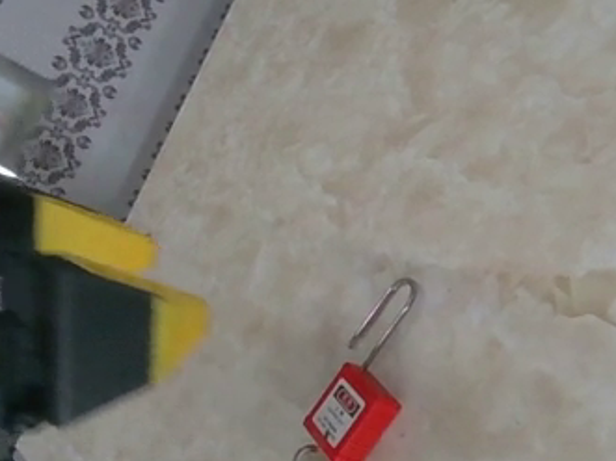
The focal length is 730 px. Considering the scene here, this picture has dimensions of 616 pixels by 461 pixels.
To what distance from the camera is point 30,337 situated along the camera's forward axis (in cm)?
27.3

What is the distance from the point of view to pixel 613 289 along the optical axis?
334 mm

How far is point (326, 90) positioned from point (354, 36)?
4.9 centimetres

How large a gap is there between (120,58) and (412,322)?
522 mm

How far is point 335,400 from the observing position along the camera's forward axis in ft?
1.35

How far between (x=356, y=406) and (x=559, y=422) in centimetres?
11.4

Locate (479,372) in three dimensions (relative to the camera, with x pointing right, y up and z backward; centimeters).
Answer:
(8.9, -7.4, -37.2)

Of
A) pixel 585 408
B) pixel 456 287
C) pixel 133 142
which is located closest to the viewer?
pixel 585 408

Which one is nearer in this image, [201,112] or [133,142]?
[201,112]

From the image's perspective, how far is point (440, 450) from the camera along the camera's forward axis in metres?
0.37

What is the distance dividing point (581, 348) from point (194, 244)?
378mm

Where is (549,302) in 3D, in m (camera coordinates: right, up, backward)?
(0.122, -0.036, -0.357)

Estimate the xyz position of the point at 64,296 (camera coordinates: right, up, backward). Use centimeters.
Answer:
(-8.2, -2.3, -26.3)

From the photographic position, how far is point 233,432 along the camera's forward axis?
0.50 m

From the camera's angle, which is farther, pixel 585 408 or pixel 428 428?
pixel 428 428

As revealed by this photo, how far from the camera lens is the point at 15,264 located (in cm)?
28.2

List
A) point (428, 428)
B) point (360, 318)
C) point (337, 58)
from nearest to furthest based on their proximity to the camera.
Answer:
1. point (428, 428)
2. point (360, 318)
3. point (337, 58)

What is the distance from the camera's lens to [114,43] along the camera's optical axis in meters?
0.80

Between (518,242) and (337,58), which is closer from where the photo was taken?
(518,242)

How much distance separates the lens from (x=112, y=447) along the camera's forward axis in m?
0.60

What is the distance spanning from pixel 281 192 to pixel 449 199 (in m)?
0.17

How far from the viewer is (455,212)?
0.43 m

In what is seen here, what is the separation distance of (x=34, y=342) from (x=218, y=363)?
27.6cm
